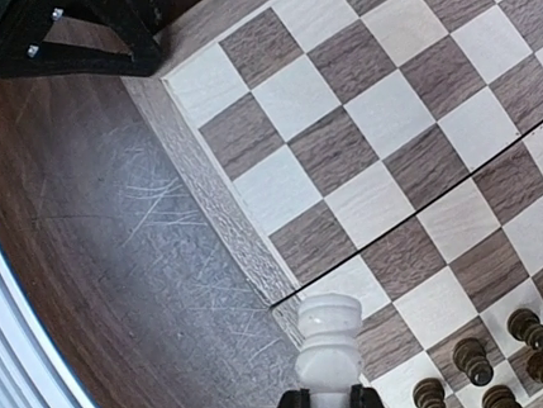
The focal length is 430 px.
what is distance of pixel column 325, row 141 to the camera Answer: 7.4 inches
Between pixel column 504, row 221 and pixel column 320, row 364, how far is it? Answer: 5.0 inches
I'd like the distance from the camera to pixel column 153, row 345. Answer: 9.4 inches
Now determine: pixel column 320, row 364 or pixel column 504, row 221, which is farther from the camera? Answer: pixel column 504, row 221
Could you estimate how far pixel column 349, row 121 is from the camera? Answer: 7.3 inches
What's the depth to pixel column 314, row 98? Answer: 7.4 inches
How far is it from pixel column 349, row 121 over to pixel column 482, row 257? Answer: 3.4 inches
